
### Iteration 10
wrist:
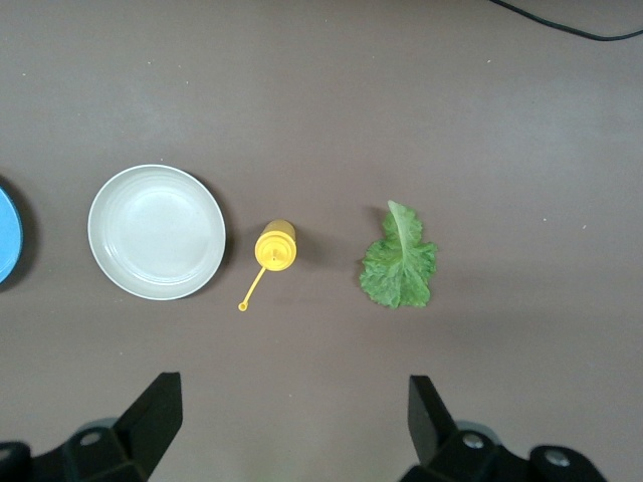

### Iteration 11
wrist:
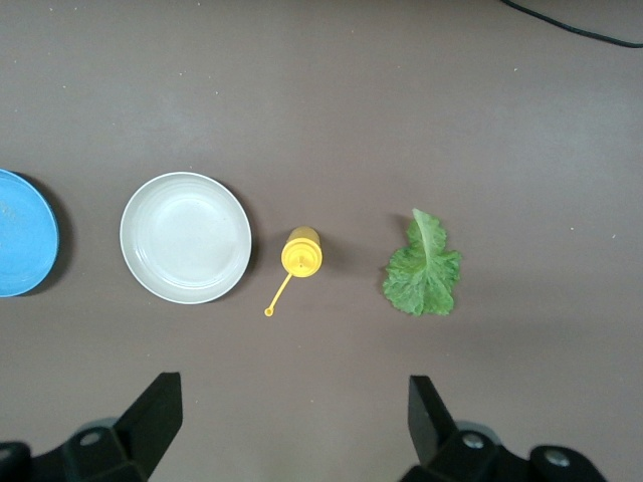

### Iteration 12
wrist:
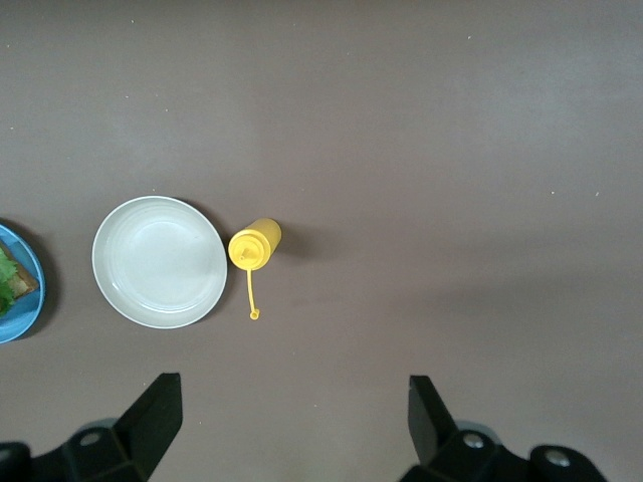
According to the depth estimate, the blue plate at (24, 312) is 23.2 inches from the camera.
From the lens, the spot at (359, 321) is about 23.5 inches away.
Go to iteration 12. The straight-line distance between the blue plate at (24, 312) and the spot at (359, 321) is 20.2 inches.
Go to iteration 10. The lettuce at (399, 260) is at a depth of 22.7 inches.
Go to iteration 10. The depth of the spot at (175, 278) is 23.2 inches.
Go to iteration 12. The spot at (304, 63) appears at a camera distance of 21.1 inches.
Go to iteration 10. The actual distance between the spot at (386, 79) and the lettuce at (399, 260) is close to 10.3 inches.
